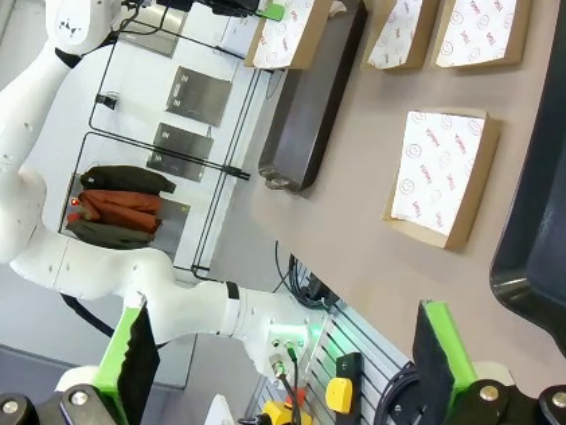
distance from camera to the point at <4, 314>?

~380.7 cm

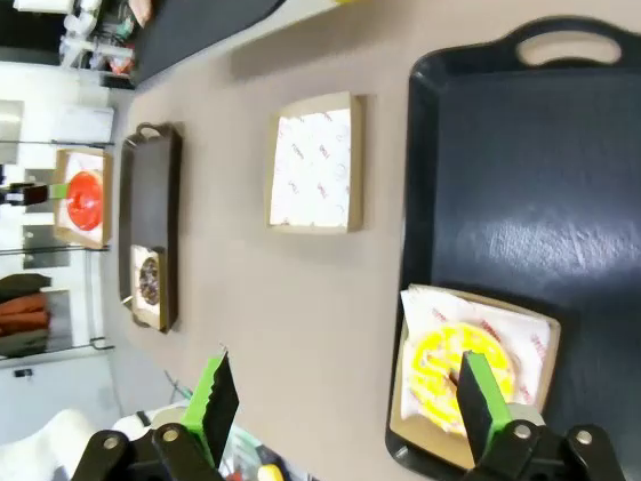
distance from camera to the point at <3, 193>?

~47.7 cm

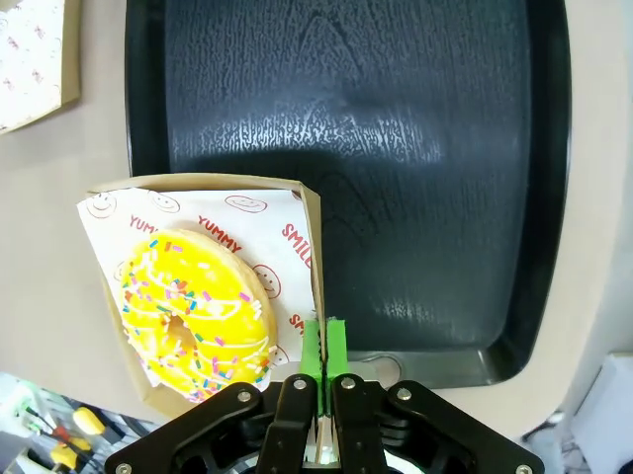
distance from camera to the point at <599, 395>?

~116.9 cm

